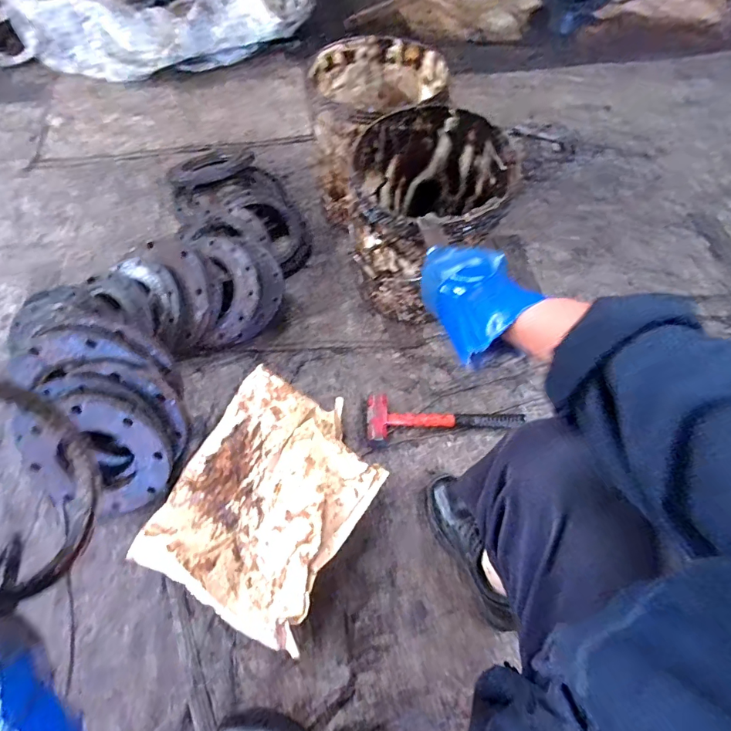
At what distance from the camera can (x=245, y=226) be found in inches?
39.34

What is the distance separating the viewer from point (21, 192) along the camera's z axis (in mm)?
1145

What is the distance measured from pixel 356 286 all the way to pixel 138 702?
85.8 centimetres

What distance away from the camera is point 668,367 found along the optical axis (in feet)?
1.08

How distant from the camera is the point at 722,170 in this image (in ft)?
3.77

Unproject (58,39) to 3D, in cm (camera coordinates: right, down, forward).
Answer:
(-100.0, -105.6, 143.2)

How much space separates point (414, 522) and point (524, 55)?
1.59 m

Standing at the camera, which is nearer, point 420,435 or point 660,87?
point 420,435

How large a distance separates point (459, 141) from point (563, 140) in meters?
0.51

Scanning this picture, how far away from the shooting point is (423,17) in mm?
1494

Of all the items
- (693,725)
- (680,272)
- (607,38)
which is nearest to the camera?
(693,725)

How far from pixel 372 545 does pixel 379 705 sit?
232mm

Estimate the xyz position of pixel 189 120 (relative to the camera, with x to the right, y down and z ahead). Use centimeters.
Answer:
(-51.5, -71.4, 129.5)

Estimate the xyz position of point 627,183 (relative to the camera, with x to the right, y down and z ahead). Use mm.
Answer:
(658, -458, 1159)

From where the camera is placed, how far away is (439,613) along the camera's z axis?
28.85 inches

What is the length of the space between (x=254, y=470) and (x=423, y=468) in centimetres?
31.8

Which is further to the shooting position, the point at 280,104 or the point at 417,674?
the point at 280,104

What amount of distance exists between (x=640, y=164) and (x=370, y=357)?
0.89m

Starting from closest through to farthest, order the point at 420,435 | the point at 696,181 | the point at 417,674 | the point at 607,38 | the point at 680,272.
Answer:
1. the point at 417,674
2. the point at 420,435
3. the point at 680,272
4. the point at 696,181
5. the point at 607,38

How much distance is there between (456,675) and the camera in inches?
27.23

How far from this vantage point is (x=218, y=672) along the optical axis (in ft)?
2.24

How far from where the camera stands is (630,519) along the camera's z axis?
36.0cm
